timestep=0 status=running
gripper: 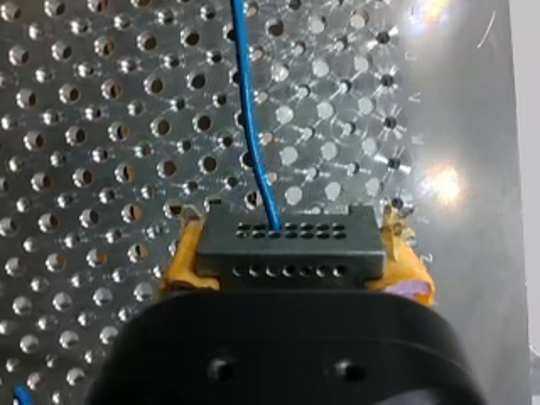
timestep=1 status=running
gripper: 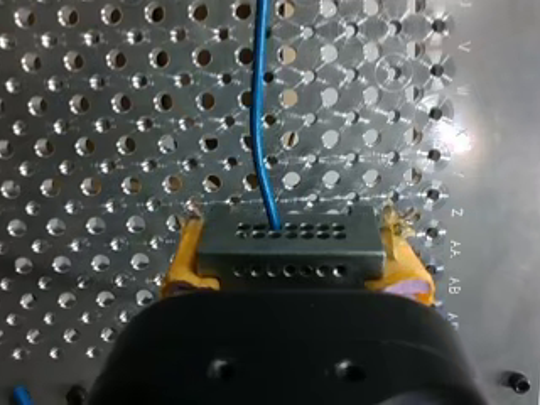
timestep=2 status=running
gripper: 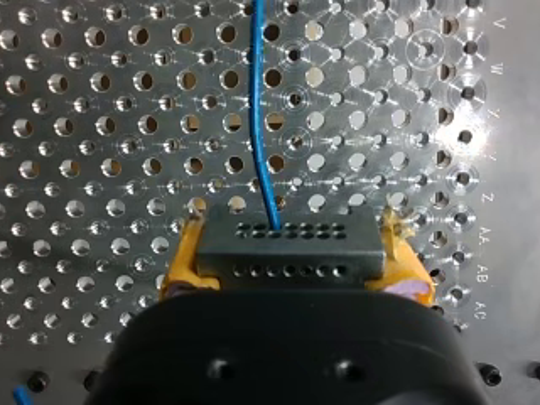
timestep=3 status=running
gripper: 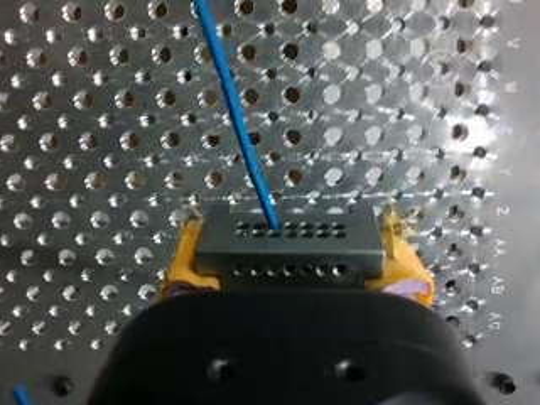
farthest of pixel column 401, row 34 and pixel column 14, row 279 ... pixel column 14, row 279
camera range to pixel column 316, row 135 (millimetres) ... 252
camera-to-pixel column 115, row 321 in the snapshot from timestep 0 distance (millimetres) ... 261
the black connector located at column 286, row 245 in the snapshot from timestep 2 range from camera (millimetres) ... 117
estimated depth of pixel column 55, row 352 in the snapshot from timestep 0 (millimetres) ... 263
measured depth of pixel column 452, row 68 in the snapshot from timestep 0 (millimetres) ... 248
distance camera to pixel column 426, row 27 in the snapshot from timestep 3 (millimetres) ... 240
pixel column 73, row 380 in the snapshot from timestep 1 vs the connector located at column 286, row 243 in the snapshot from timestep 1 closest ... connector located at column 286, row 243 in the snapshot from timestep 1
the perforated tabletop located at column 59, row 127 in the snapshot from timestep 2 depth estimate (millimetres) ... 256
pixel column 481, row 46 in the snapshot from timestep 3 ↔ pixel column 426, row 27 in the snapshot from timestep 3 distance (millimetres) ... 28
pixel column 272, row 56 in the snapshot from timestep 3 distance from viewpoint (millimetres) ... 247
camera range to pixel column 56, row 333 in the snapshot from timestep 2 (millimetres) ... 278
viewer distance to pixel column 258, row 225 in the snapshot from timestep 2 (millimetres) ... 125
